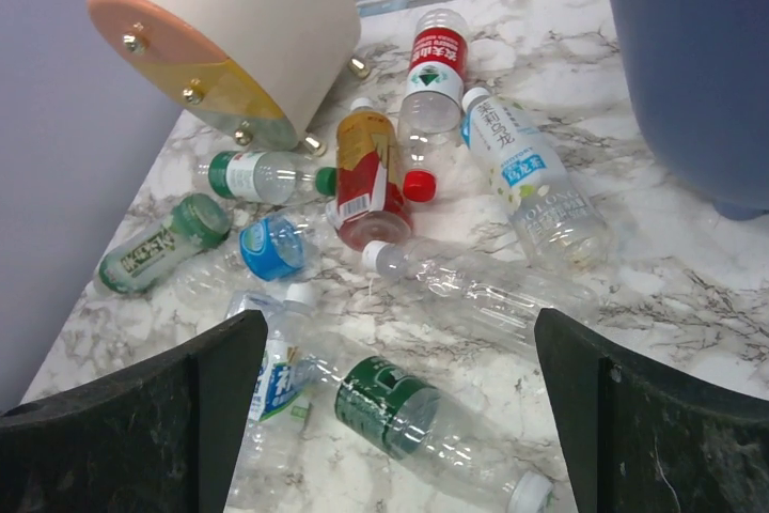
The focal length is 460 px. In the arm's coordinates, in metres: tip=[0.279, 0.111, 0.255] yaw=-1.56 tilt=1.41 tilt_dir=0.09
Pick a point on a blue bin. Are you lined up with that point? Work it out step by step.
Blue bin: at (747, 68)
Where the gripper would land if it went straight down: (556, 429)
Offset right in the image ≈ 0.143 m
Offset up in the image ≈ 0.122 m
Image right, in the arm's axes = (cos(yaw), sin(yaw)) = (cos(-1.56), sin(-1.56)) = (0.011, -1.000)
Image up, in the arm's axes = (-sin(yaw), cos(yaw)) = (1.000, 0.011)
Move = offset right × image right + offset up × image up = 0.143 × (0.011, -1.000) + 0.122 × (1.000, 0.011) = (0.124, -0.142) m
Goal = tip + move = (0.279, 0.111) + (0.124, -0.142) = (0.403, -0.031) m
Distance to move = √(0.124² + (-0.142)²) = 0.189 m
Lined up (within 0.02 m)? 0.189 ≥ 0.02, so no
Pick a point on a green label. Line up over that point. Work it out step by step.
Green label: at (379, 387)
Where the gripper would land if it went straight down: (556, 429)
Offset right in the image ≈ -0.114 m
Offset up in the image ≈ 0.030 m
Image right, in the arm's axes = (cos(yaw), sin(yaw)) = (cos(-1.56), sin(-1.56)) = (0.011, -1.000)
Image up, in the arm's axes = (-sin(yaw), cos(yaw)) = (1.000, 0.011)
Move = offset right × image right + offset up × image up = -0.114 × (0.011, -1.000) + 0.030 × (1.000, 0.011) = (0.029, 0.114) m
Goal = tip + move = (0.279, 0.111) + (0.029, 0.114) = (0.308, 0.225) m
Distance to move = √(0.029² + 0.114²) = 0.118 m
Lined up to begin with (within 0.02 m)? 0.118 ≥ 0.02, so no
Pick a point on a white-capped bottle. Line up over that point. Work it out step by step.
White-capped bottle: at (561, 229)
Where the gripper would land if it went straight down: (556, 429)
Offset right in the image ≈ 0.037 m
Offset up in the image ≈ 0.125 m
Image right, in the arm's axes = (cos(yaw), sin(yaw)) = (cos(-1.56), sin(-1.56)) = (0.011, -1.000)
Image up, in the arm's axes = (-sin(yaw), cos(yaw)) = (1.000, 0.011)
Move = offset right × image right + offset up × image up = 0.037 × (0.011, -1.000) + 0.125 × (1.000, 0.011) = (0.125, -0.036) m
Goal = tip + move = (0.279, 0.111) + (0.125, -0.036) = (0.404, 0.075) m
Distance to move = √(0.125² + (-0.036)²) = 0.130 m
Lined up to begin with (within 0.02 m)? 0.130 ≥ 0.02, so no
